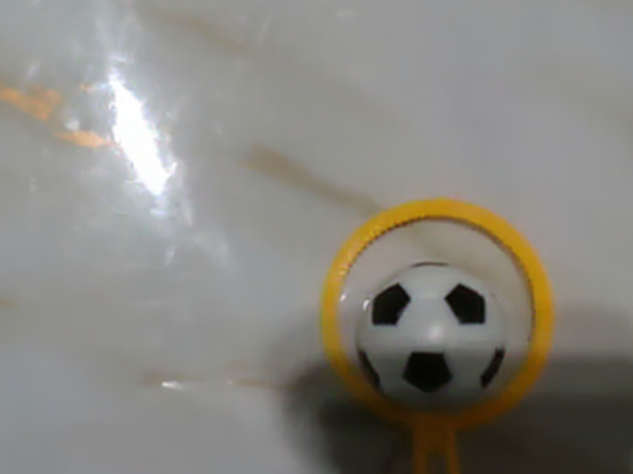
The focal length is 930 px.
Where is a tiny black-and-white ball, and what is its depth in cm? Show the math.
Pixel: (432, 333)
Endpoints: (356, 336), (504, 336)
Size in pixels = 504 - 356 = 148 px
Actual size ≈ 3.4 cm
Depth = focal length × actual size / size in pixels = 930 × 3.4 / 148 = 21.4 cm
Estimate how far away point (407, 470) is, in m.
0.244
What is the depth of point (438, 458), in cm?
24.4
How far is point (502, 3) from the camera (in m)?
0.243
